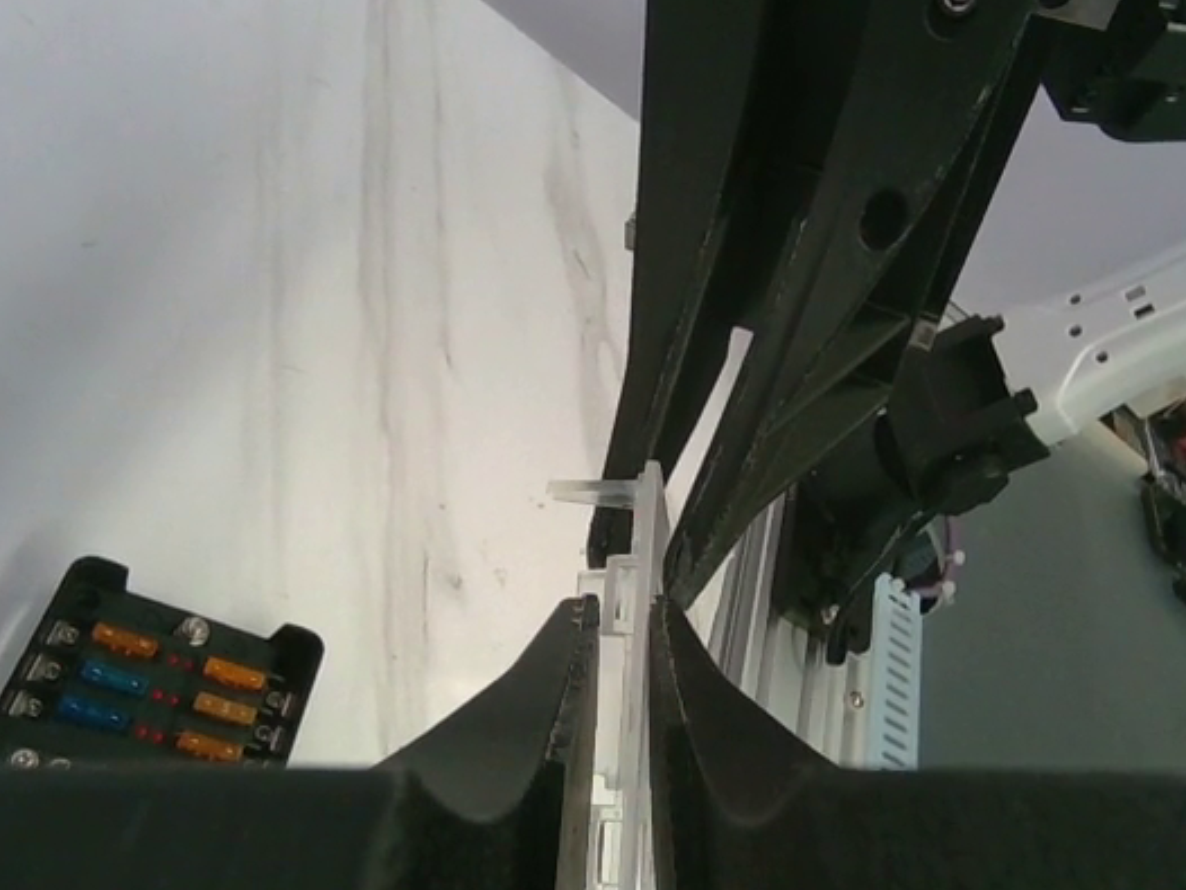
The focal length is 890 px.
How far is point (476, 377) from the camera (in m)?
0.453
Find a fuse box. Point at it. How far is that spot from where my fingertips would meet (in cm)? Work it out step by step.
Where the fingertips would meet: pixel (585, 610), depth ≈ 15.0 cm
Fuse box: pixel (122, 679), depth ≈ 27.7 cm
Forward = object depth − fingertip depth = 27.7 − 15.0 = 12.7 cm
Right of the fingertips ≈ -15.1 cm
Down from the fingertips ≈ 3.7 cm
Distance = √(forward² + right² + down²) = √(12.7² + (-15.1)² + 3.7²) = 20.1 cm
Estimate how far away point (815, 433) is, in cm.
19.5
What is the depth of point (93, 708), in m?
0.269
